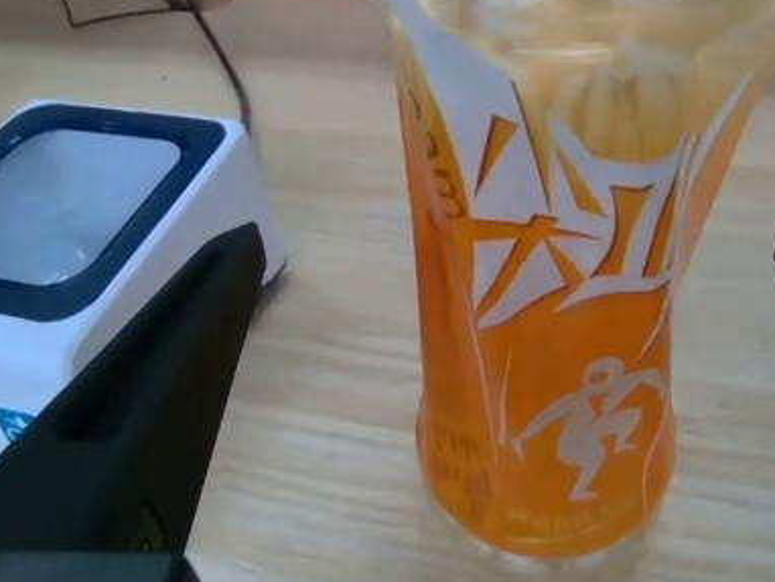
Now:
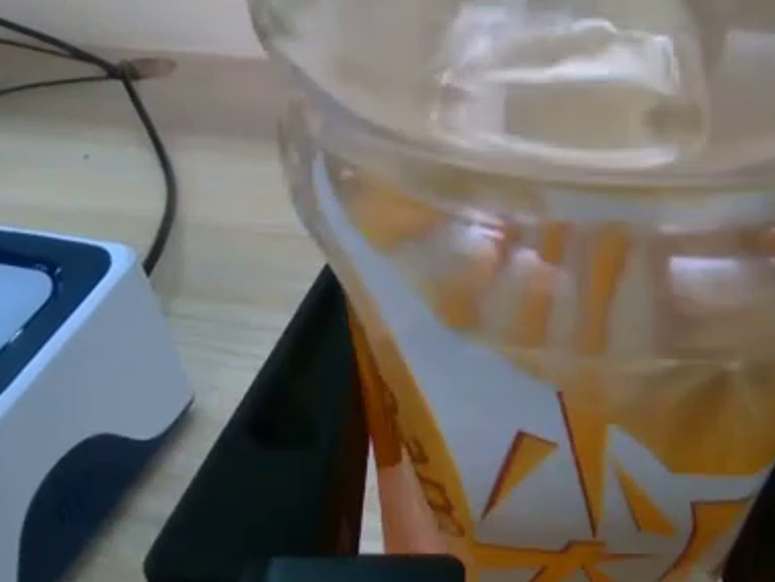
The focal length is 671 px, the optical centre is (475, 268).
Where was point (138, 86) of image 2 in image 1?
[204, 15]
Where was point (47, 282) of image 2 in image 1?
[176, 150]
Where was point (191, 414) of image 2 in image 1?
[286, 276]
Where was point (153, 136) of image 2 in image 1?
[222, 58]
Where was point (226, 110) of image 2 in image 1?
[284, 35]
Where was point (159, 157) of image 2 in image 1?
[228, 75]
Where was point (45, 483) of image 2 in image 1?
hidden
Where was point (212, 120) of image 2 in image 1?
[273, 44]
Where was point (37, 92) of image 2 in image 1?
[111, 24]
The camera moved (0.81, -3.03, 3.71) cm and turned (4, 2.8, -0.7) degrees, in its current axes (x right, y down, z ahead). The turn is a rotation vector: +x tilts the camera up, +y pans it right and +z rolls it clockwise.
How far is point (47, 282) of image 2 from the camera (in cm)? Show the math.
Same point in image 1: (176, 150)
Lens distortion: small
With the camera's turn undone = (176, 150) rotated by (-4, -2.8, 0.7) degrees = (140, 192)
Disparity in x = 140 - 47 = 93 px
Pixels from centre = 140 - 475 = -335 px
Depth = (focal length × move right - pixels from centre × move ahead) / disparity = (671 × 0.81 - (-335) × 3.71) / 93 = (543.51 - (-1242.85)) / 93 = 1786.36 / 93 = 19.2 cm
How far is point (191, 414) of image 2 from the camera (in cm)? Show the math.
Same point in image 1: (286, 276)
Lens distortion: small
With the camera's turn undone = (286, 276) rotated by (-4, -2.8, 0.7) degrees = (249, 321)
Disparity in y = 321 - 414 = -93 px
Pixels from centre = 321 - 268 = 53 px
Depth = (focal length × move down - pixels from centre × move ahead) / disparity = (671 × (-3.03) - 53 × 3.71) / (-93) = (-2033.13 - 196.63) / (-93) = -2229.76 / (-93) = 24.0 cm
